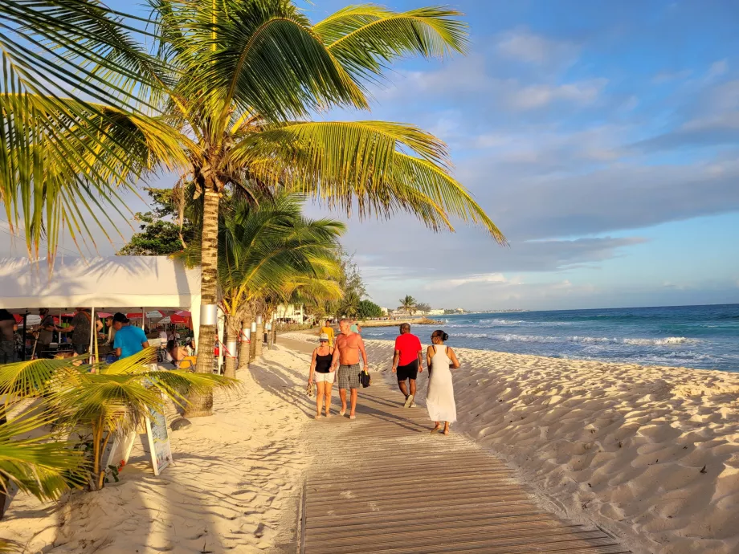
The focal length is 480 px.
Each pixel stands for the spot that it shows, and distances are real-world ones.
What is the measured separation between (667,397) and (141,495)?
6.47m

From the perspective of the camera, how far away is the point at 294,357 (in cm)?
2045

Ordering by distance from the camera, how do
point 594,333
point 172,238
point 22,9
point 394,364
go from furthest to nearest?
point 594,333 > point 172,238 > point 394,364 > point 22,9

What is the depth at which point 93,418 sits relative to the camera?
345 centimetres

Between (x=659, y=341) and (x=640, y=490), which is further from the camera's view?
(x=659, y=341)

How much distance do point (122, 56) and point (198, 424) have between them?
16.3 feet

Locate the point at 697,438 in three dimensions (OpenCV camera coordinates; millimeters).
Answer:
(3015, 1487, 4371)

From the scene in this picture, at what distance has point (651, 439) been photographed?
4.68 meters

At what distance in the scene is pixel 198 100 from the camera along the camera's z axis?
5387mm

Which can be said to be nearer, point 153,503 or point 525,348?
point 153,503

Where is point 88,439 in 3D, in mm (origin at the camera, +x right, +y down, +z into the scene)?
(-2462, 1427, 4172)

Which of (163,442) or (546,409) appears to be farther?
(546,409)

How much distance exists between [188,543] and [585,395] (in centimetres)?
577

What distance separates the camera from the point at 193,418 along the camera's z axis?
691 centimetres

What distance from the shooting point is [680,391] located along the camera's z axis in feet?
22.1

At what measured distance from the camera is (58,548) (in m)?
3.12

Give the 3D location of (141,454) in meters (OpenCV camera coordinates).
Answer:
(-2.42, 1.88, 5.06)

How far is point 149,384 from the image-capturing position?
381cm

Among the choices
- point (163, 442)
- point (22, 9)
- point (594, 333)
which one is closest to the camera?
point (22, 9)

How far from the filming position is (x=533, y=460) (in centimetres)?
516

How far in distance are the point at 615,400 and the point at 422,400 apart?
3.88 metres

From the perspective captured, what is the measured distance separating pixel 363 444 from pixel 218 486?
2.10 meters

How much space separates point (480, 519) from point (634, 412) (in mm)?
2918
